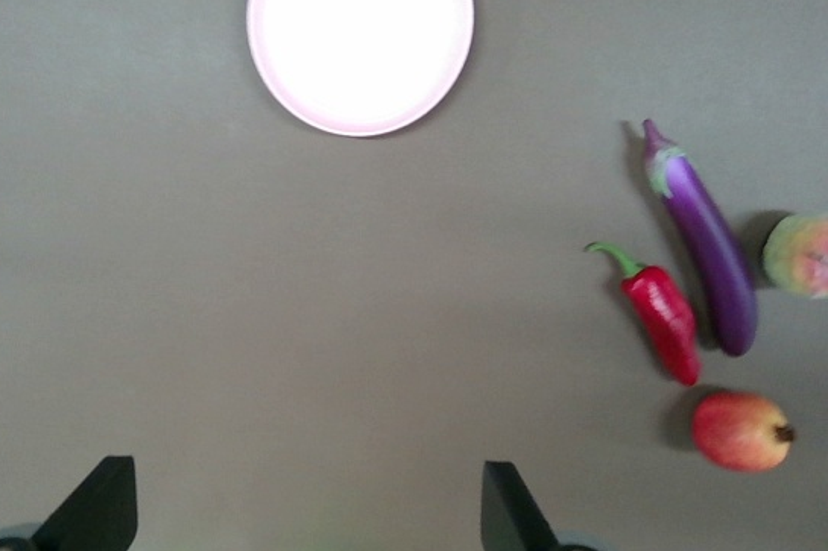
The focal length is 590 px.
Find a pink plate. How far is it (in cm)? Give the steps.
Location: (360, 3)
Opposite edges: (248, 18), (473, 18)
Apparent size = 473 − 248 = 225 px
Actual size ≈ 19.9 cm
Depth = focal length × actual size ÷ apparent size = 590 × 19.9 ÷ 225 = 52.2 cm
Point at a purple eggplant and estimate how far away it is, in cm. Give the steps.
Location: (717, 257)
Opposite edges: (662, 135), (750, 345)
Apparent size = √((750 − 662)² + (345 − 135)²) = 228 px
Actual size ≈ 22.1 cm
Depth = focal length × actual size ÷ apparent size = 590 × 22.1 ÷ 228 = 57.2 cm
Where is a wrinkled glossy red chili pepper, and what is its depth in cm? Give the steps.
Location: (661, 304)
Opposite edges: (619, 247), (699, 369)
Apparent size = √((699 − 619)² + (369 − 247)²) = 146 px
Actual size ≈ 14.5 cm
Depth = focal length × actual size ÷ apparent size = 590 × 14.5 ÷ 146 = 58.6 cm
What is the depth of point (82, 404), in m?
0.660
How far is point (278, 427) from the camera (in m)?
0.649
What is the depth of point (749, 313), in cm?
54.7
